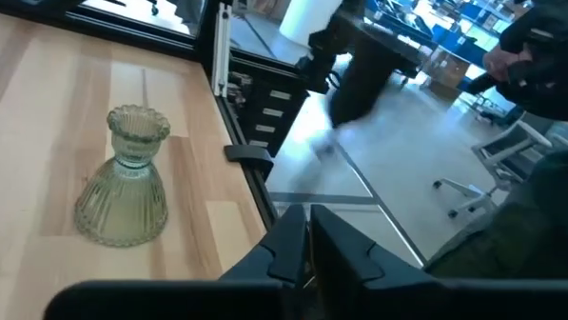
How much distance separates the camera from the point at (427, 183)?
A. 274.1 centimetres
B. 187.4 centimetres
A
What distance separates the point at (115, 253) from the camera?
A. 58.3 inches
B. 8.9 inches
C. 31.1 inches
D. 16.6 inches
B
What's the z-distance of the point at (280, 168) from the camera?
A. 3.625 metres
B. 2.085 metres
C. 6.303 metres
B
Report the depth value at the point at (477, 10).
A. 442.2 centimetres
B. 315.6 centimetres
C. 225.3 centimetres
A
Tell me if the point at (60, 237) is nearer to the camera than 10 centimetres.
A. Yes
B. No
B
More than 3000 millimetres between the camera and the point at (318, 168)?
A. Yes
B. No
B
